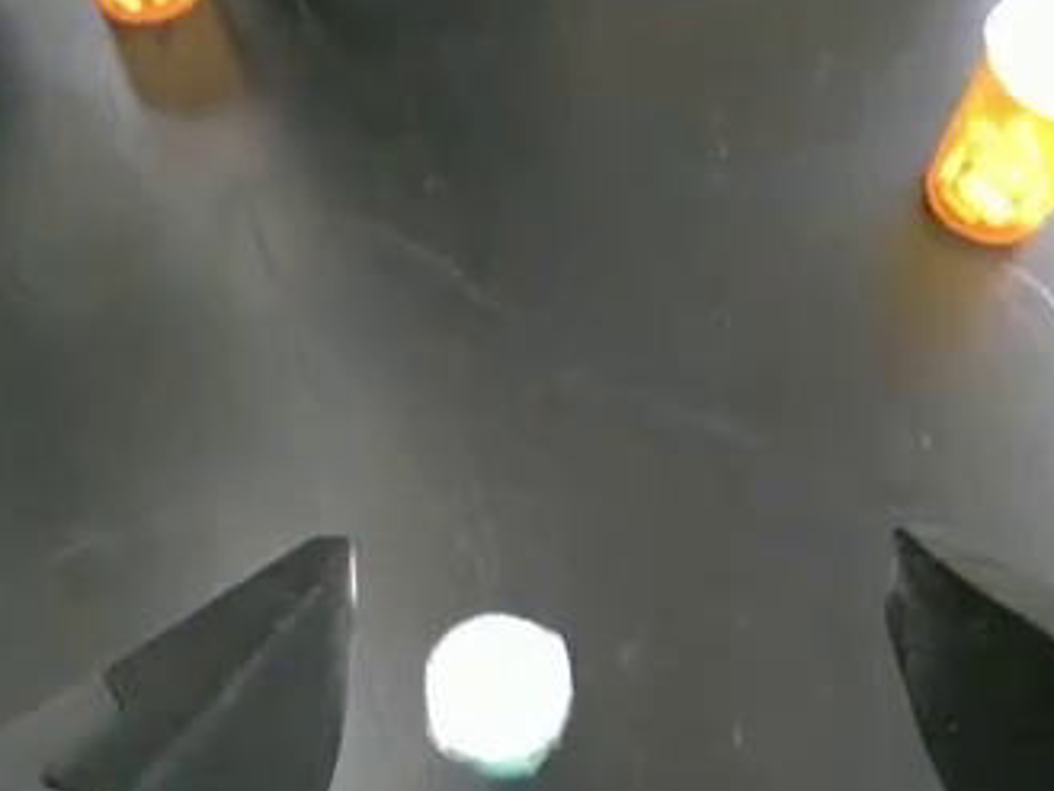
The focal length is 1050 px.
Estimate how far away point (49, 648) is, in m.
0.26
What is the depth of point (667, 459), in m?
0.29
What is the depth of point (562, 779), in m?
0.25
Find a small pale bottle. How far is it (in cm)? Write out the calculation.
Position in the image: (498, 696)
Edges: (424, 696), (571, 696)
Size in the image = 571 − 424 = 147 px
Actual size ≈ 2.8 cm
Depth = focal length × actual size ÷ size in the image = 1050 × 2.8 ÷ 147 = 20.0 cm
